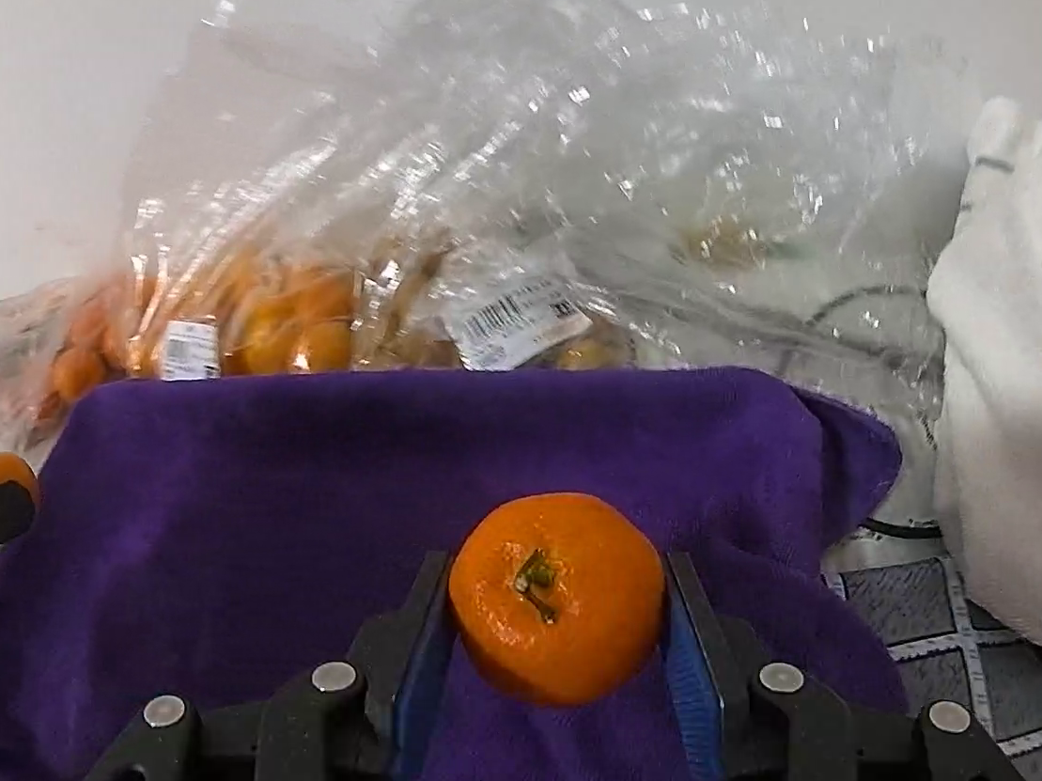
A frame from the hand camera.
Before the grasp: does the orange fruit at (557, 585) fit within a 2 cm grip aperture?
Answer: No.
Between the white cloth at (1027, 492) and the orange fruit at (557, 585), which is further from where the shot was taken?
Answer: The white cloth is the farther one.
